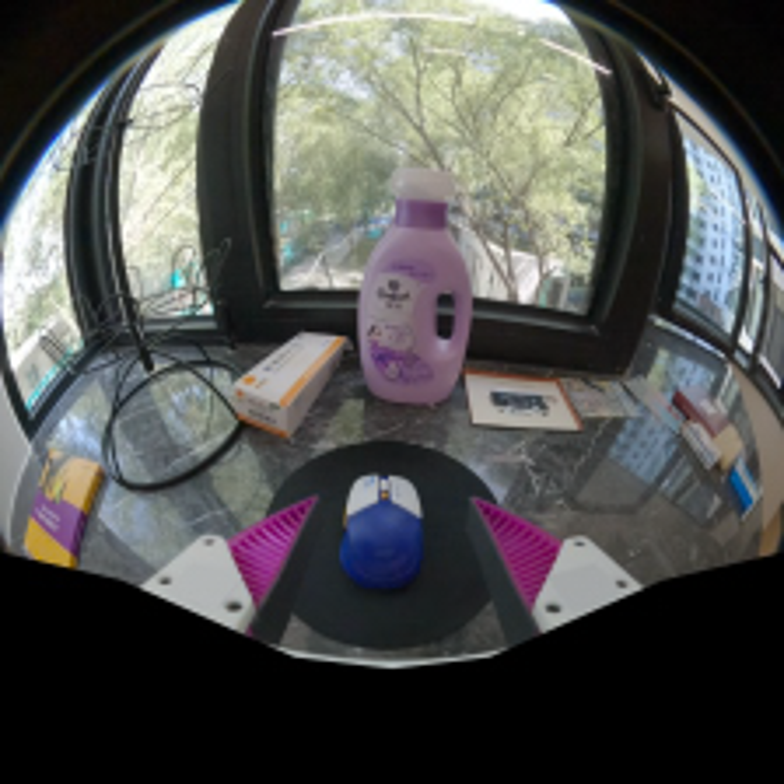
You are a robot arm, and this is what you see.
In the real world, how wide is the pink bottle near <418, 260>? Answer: 4.4 inches.
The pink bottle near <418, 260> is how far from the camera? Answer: 10.9 inches.
